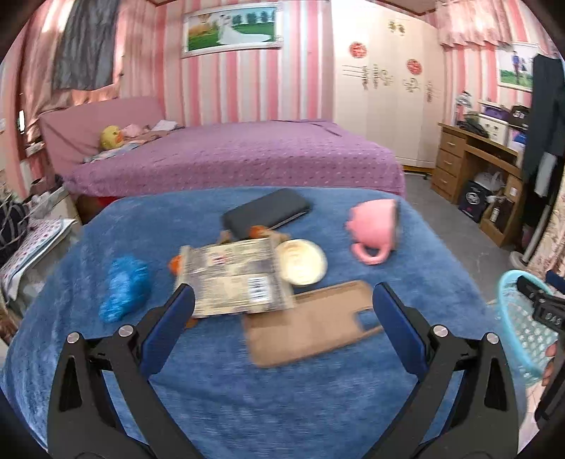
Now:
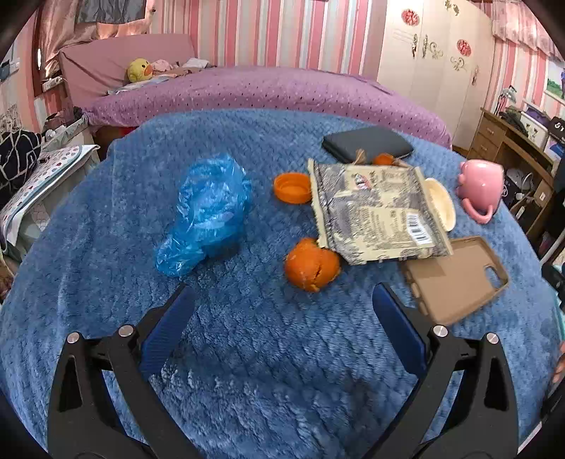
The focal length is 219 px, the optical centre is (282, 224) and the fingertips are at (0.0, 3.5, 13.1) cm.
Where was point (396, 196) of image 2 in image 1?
[241, 265]
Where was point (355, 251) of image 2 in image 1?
[200, 309]
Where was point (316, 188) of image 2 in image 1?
[184, 267]
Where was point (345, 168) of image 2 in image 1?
[209, 249]
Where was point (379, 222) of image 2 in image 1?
[223, 288]
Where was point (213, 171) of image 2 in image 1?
[120, 264]
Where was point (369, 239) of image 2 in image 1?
[211, 301]
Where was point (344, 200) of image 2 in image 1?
[199, 274]
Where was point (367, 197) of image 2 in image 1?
[217, 270]
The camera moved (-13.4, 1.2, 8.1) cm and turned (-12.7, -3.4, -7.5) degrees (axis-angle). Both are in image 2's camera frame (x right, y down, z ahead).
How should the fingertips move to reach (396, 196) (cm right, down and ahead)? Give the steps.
Same point in image 1: (241, 265)
Lens distortion: too large to triangulate
Depth ≈ 17.5 cm
Right of the camera ≈ 10.2 cm
Down from the camera ≈ -2.6 cm
From the fingertips = (right, down, depth) - fingertips = (10.2, -2.6, 17.5) - (0.0, 3.5, 13.1) = (10.2, -6.1, 4.4) cm
If I closed now, would that point be between the fingertips? no
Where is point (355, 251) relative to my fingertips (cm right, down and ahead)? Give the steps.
Same point in image 1: (200, 309)
Lens distortion: too large to triangulate
Depth ≈ 14.4 cm
Right of the camera ≈ 5.1 cm
Down from the camera ≈ 1.8 cm
From the fingertips = (right, down, depth) - fingertips = (5.1, 1.8, 14.4) - (0.0, 3.5, 13.1) = (5.1, -1.7, 1.3) cm
If I closed now, would that point be between the fingertips? no
